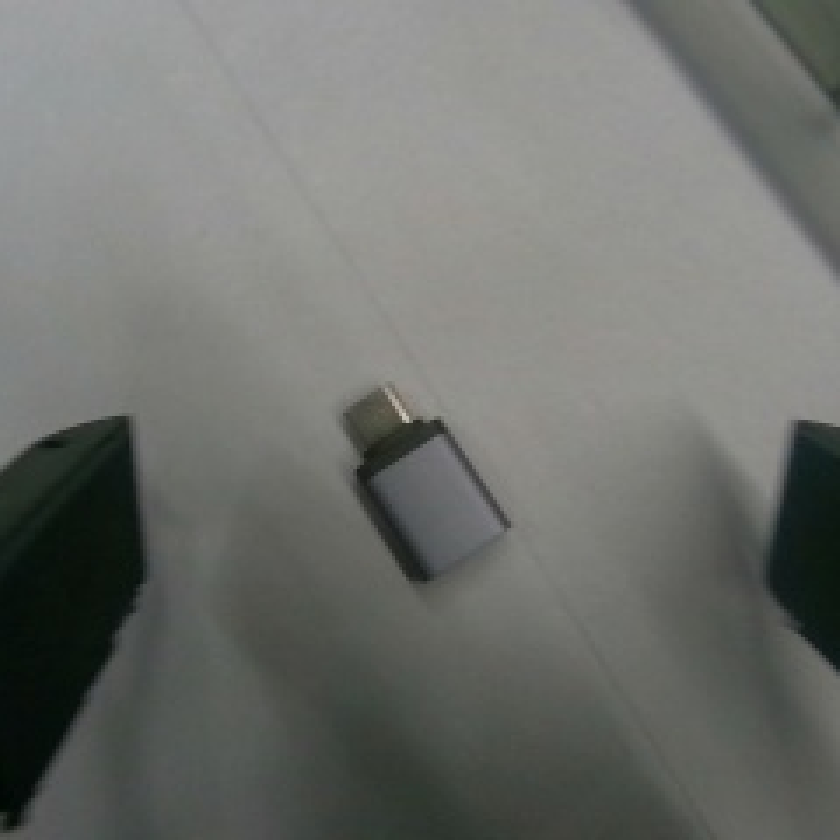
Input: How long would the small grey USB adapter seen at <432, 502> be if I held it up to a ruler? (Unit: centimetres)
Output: About 2.7 centimeters
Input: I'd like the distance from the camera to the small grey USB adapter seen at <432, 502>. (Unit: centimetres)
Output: About 10.5 centimeters
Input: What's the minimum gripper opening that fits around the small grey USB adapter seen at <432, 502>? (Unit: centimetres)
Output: About 1.4 centimeters
